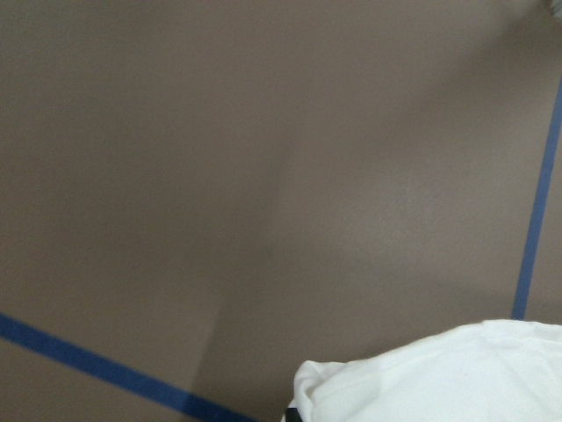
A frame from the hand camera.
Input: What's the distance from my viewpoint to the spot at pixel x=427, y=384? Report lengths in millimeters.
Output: Somewhere near 210 mm.
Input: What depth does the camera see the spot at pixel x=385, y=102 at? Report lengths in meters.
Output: It's 0.283 m away.
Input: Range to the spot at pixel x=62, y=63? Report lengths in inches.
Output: Depth: 9.4 in.
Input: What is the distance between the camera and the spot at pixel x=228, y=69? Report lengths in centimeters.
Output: Estimated at 26.1 cm.
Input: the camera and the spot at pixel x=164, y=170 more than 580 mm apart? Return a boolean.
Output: false
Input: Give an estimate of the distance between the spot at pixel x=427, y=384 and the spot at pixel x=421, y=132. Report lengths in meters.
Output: 0.164 m
